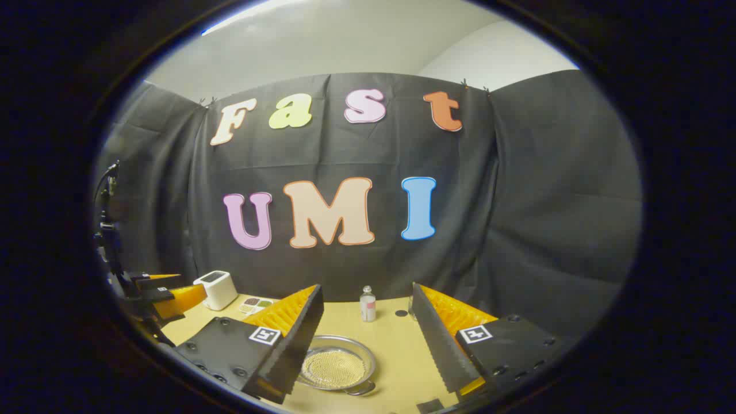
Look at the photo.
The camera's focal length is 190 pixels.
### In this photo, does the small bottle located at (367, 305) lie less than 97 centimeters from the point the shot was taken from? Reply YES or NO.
YES

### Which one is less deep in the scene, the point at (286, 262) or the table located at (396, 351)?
It looks like the table located at (396, 351) is nearer.

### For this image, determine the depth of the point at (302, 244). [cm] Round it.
Approximately 76 centimeters.

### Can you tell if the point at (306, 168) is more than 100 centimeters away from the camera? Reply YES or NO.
NO

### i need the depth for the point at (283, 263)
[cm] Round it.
Maybe 76 centimeters.

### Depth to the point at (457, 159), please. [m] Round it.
The point at (457, 159) sits about 0.77 meters away.

